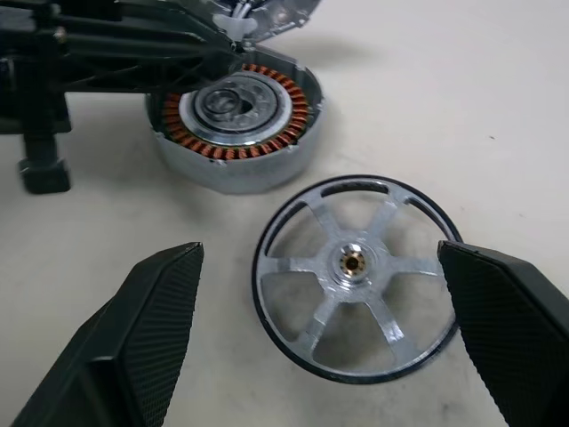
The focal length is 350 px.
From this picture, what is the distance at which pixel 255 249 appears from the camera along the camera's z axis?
14.7cm

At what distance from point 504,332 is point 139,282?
0.075 m

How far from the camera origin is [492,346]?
2.97 inches

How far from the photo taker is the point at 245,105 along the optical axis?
186mm

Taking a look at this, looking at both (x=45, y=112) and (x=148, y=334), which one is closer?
(x=148, y=334)

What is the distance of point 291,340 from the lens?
0.454ft

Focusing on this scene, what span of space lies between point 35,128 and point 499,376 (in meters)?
0.157

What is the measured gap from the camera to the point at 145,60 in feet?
0.397

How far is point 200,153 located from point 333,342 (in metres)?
0.102

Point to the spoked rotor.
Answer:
(356, 275)

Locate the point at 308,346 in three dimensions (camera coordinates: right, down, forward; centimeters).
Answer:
(1.0, 4.6, 12.2)

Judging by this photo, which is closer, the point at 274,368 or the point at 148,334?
the point at 148,334

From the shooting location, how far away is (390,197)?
14.5 cm

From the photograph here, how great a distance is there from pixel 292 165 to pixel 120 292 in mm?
120

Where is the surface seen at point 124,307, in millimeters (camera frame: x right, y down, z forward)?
(-29, 17, 64)

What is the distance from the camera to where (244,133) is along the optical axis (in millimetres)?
173

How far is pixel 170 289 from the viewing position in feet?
0.250
